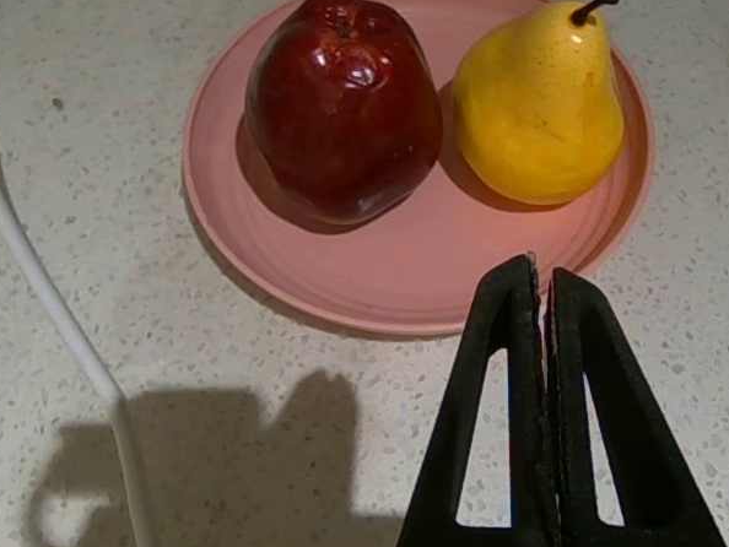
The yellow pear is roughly 6 cm across.
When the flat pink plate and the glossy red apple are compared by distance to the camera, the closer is the glossy red apple.
